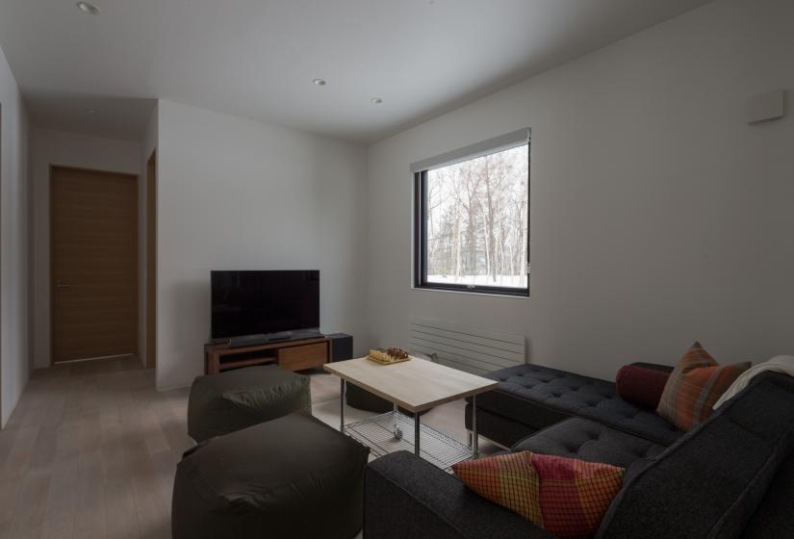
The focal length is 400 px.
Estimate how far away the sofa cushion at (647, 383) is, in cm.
214.1
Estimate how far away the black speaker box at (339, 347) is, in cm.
446.5
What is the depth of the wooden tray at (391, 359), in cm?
273.2
